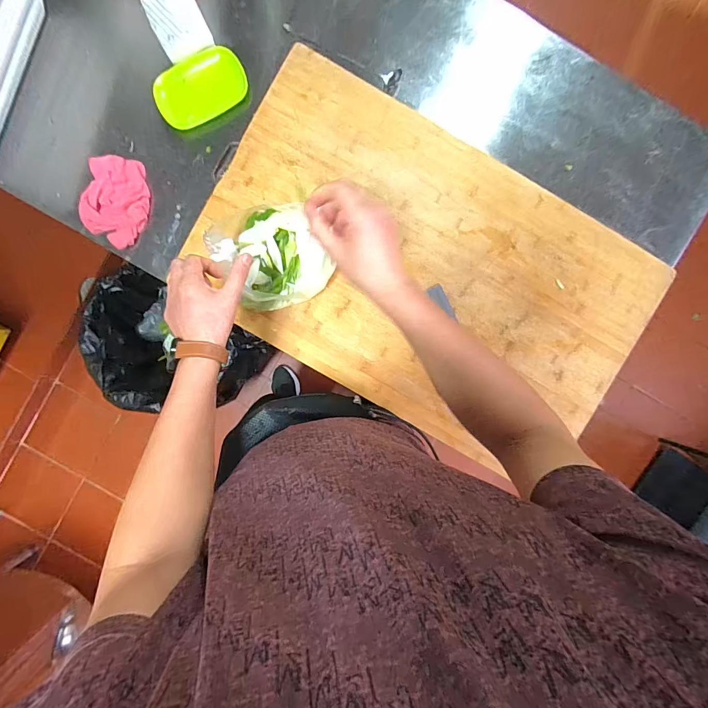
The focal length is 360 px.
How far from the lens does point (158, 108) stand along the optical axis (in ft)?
2.253

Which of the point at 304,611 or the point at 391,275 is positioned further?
the point at 391,275

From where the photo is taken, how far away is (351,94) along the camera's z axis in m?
0.683

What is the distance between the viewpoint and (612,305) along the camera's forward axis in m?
0.710

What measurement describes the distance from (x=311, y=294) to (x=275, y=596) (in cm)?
48.5

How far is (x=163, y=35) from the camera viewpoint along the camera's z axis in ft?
2.157

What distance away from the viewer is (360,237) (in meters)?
0.397

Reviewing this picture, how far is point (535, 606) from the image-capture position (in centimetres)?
20.9

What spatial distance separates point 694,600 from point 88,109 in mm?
1149

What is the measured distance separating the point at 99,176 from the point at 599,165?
971 millimetres

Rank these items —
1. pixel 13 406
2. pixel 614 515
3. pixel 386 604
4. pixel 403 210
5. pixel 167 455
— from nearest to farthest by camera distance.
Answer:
1. pixel 386 604
2. pixel 614 515
3. pixel 167 455
4. pixel 403 210
5. pixel 13 406

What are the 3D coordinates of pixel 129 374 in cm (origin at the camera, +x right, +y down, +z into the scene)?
(-67.6, 6.3, 108.8)

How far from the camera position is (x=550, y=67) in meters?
0.710

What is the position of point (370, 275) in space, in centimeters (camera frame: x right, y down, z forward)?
(1.9, -8.9, 40.8)

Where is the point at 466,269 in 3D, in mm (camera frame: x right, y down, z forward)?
(216, -163, 695)

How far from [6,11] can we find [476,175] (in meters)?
0.866

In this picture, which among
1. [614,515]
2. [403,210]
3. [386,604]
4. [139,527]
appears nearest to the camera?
[386,604]

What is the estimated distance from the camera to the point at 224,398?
1.162 m

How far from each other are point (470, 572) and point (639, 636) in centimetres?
8.8

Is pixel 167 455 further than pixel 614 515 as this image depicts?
Yes

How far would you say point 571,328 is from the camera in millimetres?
710

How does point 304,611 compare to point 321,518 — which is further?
point 321,518

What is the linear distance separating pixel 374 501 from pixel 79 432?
182.7 centimetres
